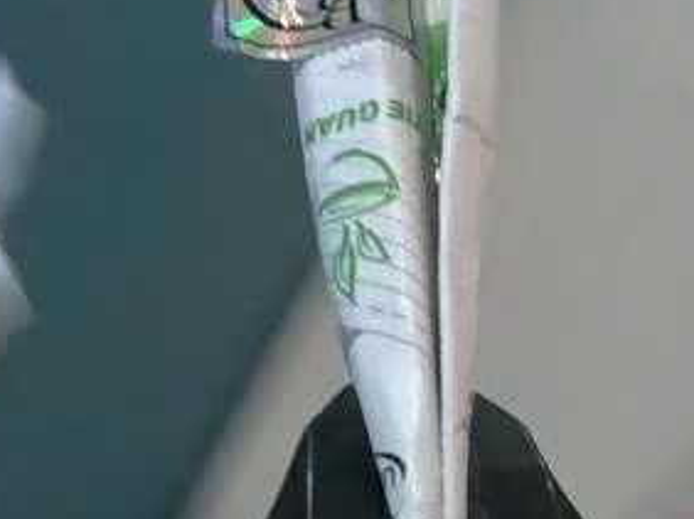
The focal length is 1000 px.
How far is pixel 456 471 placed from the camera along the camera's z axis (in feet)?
0.255

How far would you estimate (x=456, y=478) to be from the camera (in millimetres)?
78

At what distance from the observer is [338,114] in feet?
0.319

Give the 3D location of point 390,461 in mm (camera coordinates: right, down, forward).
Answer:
(3, 16, 78)

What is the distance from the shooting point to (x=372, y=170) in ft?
0.304

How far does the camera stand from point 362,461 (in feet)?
0.269

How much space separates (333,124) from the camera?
3.82 inches

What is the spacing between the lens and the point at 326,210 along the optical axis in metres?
0.093

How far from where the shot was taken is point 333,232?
91 mm

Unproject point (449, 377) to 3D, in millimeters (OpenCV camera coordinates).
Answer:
(8, 10, 81)

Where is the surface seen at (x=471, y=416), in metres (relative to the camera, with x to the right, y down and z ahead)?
(0.011, 0.013, 0.085)

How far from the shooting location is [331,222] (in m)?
0.092
